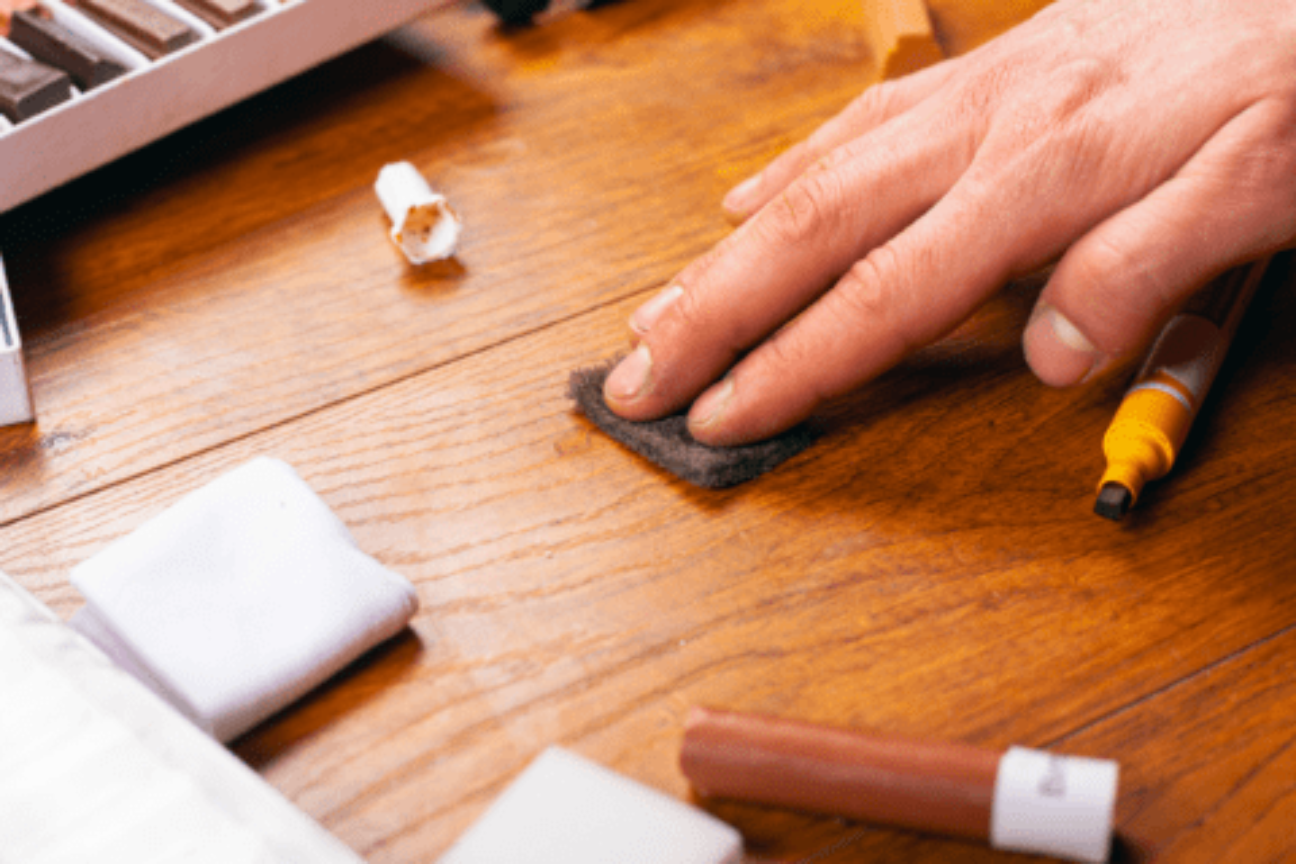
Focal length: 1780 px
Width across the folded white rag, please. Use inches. 2.6
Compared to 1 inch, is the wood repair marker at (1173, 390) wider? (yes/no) No
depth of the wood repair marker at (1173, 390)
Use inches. 14.8
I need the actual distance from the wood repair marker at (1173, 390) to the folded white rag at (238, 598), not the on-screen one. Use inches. 7.7
